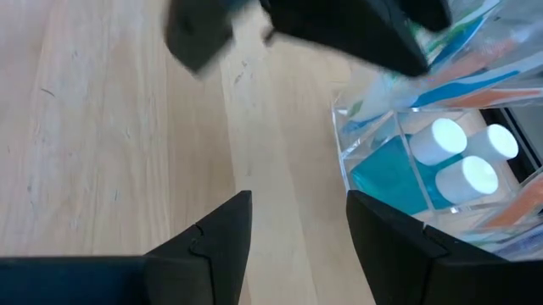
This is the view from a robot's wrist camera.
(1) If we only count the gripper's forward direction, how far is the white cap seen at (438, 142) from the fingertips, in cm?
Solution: Something like 4.8 cm.
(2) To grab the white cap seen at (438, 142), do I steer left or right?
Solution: Going by the photo, right.
